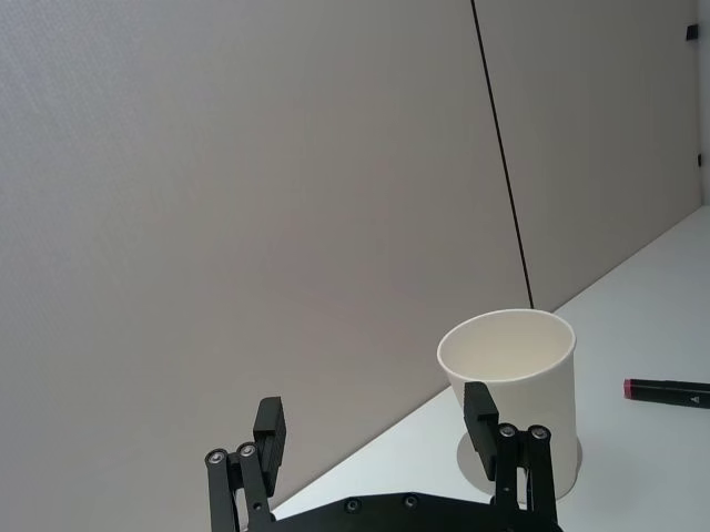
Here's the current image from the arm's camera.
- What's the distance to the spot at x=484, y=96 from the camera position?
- about 0.397 m
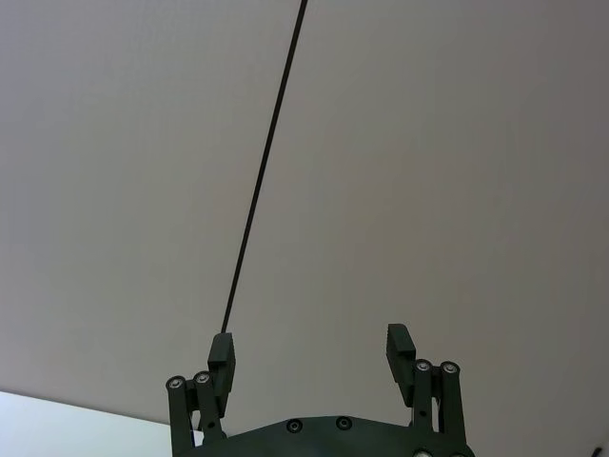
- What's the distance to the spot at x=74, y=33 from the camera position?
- about 0.234 m
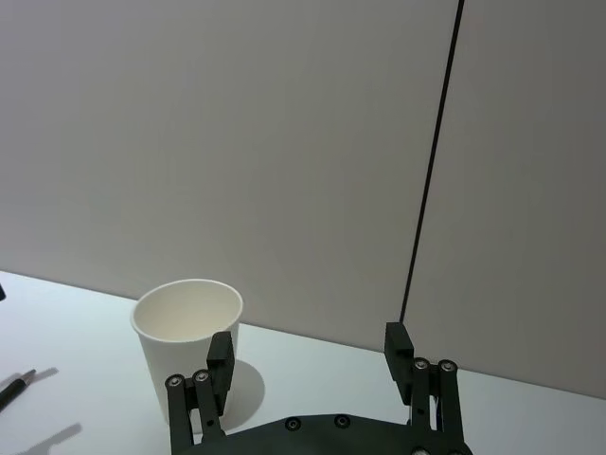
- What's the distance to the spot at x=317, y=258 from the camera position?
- about 0.388 m
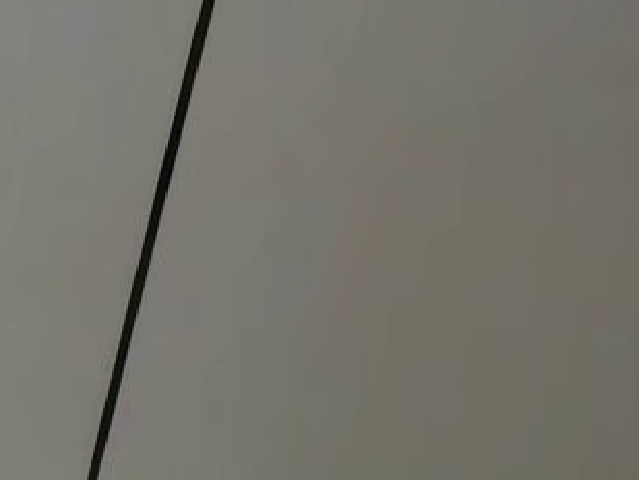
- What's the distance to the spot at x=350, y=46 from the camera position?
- about 0.266 m
